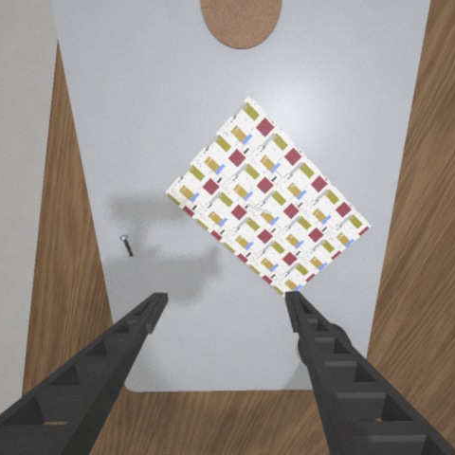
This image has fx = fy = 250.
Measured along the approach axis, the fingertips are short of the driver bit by 8.7 inches.
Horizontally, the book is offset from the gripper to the right.
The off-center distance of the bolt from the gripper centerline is 6.6 inches left.
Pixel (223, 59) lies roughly 12.0 inches from the fingertips.
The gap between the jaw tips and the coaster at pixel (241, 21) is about 12.8 inches.
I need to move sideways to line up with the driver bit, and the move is 1.1 inches right.
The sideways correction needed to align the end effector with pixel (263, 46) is 1.2 inches right.
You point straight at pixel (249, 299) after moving 0.6 inches right and 6.6 inches down.
